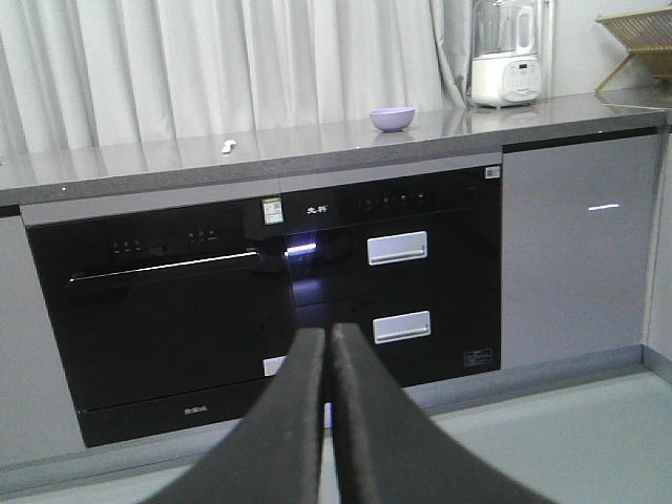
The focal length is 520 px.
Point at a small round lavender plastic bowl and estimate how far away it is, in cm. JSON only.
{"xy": [389, 120], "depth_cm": 143.8}
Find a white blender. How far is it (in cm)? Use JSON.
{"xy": [505, 51], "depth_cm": 178.0}
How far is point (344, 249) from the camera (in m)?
1.35
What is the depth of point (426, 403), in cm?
155.6
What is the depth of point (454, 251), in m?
1.41
